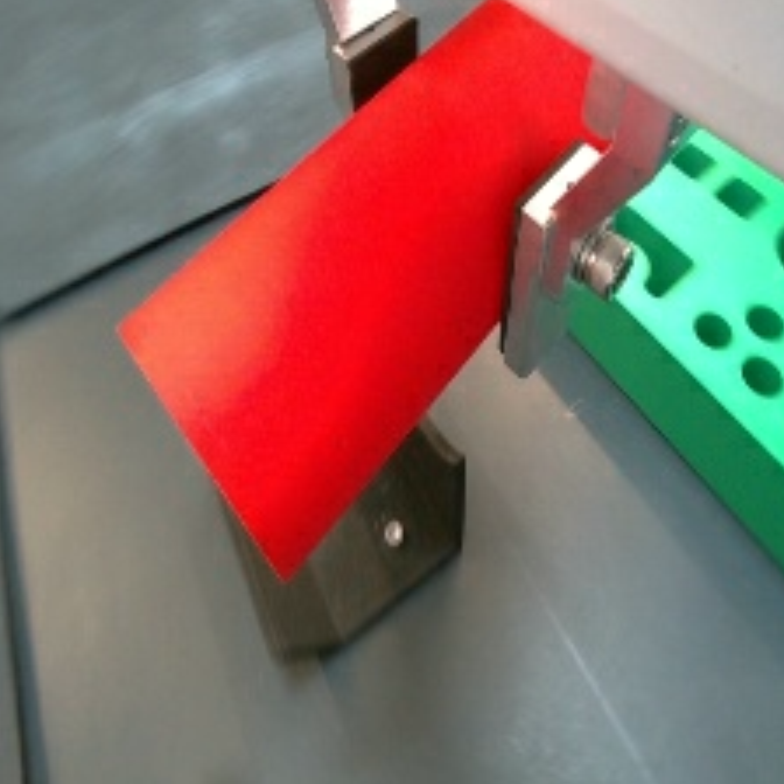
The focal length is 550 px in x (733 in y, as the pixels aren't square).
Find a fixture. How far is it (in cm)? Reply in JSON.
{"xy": [358, 547], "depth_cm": 30.4}
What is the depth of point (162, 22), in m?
0.427
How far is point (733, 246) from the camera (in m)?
0.343
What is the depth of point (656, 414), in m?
0.335
